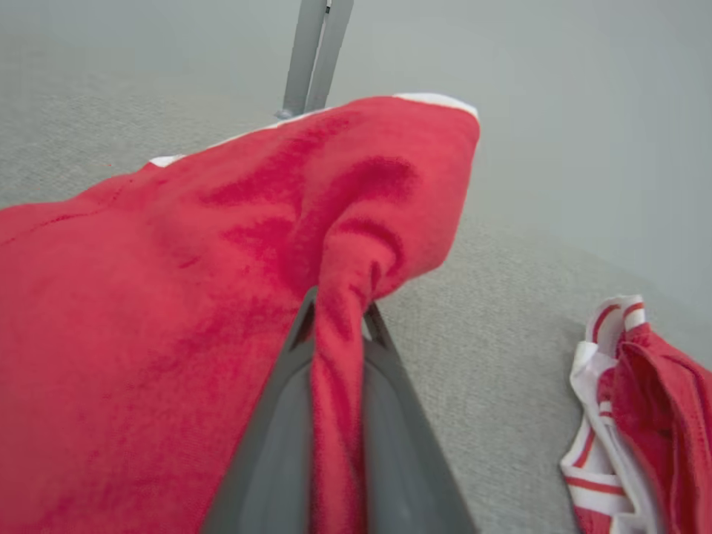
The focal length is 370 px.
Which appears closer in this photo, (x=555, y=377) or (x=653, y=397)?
(x=653, y=397)

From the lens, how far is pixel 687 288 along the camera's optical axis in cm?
68.1

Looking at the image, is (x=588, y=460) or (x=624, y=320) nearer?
(x=588, y=460)

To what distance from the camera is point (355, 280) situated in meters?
0.084

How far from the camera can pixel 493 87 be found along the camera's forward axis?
55.0 centimetres

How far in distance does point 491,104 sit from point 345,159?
0.549 meters

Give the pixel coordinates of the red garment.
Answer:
[147,312]

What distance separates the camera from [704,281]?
2.187ft

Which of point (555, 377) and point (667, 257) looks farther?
point (667, 257)

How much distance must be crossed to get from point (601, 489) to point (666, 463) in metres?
0.028

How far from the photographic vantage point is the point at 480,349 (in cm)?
20.5

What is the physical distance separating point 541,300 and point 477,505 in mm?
155

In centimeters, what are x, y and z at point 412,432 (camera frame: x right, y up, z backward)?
(0.9, -2.8, -6.2)

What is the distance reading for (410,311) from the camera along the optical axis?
205mm

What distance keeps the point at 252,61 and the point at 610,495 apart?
692 mm

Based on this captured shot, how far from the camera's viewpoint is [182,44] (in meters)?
0.609

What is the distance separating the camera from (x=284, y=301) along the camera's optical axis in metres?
0.104

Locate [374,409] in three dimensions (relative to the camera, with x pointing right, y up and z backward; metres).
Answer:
(0.003, -0.026, -0.067)
